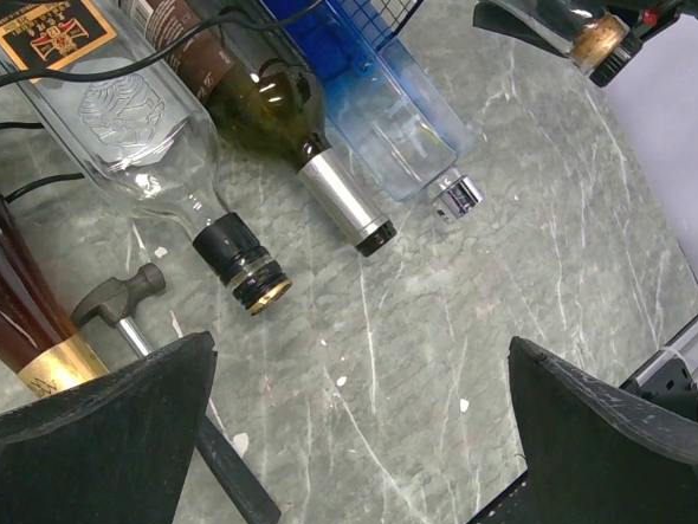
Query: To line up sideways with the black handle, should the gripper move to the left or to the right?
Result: left
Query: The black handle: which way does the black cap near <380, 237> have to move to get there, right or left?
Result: left
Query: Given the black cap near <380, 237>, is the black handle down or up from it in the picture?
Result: down
